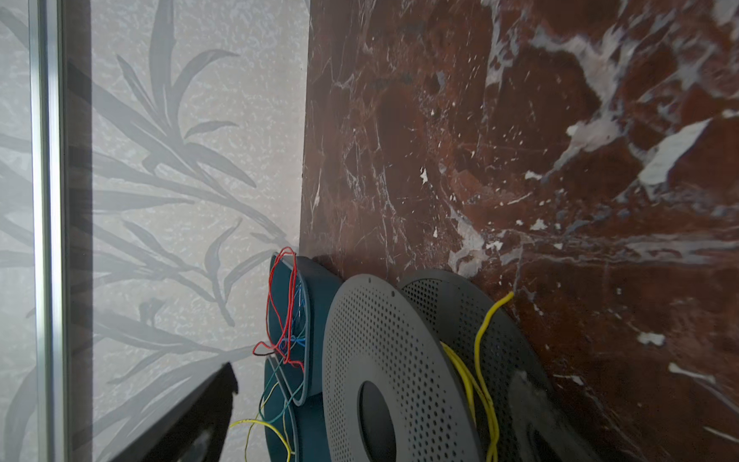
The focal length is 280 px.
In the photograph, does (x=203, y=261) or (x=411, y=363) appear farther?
(x=203, y=261)

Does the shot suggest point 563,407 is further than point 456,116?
No

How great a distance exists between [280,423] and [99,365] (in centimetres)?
33.6

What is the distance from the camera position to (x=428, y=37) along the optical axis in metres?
0.252

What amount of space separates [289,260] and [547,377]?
0.352 metres

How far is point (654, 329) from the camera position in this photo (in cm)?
12.3

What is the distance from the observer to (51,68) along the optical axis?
0.412 meters

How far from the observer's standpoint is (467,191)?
0.701 feet

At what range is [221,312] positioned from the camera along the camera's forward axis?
596 millimetres

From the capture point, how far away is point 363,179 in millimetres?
359

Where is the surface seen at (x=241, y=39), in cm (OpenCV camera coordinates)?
(-25.2, -35.2, 55.3)

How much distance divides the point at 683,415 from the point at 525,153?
0.434 feet

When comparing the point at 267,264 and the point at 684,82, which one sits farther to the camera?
the point at 267,264

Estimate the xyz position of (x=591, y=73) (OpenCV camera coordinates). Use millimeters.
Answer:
(114, -76, 143)

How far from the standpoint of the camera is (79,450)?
0.509 m

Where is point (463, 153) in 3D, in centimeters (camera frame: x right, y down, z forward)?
(7.2, -5.6, 21.7)

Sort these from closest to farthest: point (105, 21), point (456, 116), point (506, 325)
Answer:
point (506, 325), point (456, 116), point (105, 21)

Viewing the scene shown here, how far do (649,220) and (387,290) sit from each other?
0.134 metres

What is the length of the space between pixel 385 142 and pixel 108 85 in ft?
1.633

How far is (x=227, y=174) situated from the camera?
57.0cm

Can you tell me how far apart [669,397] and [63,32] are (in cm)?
74.4

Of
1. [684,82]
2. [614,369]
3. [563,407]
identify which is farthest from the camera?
[614,369]

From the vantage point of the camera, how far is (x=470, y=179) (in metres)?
0.211
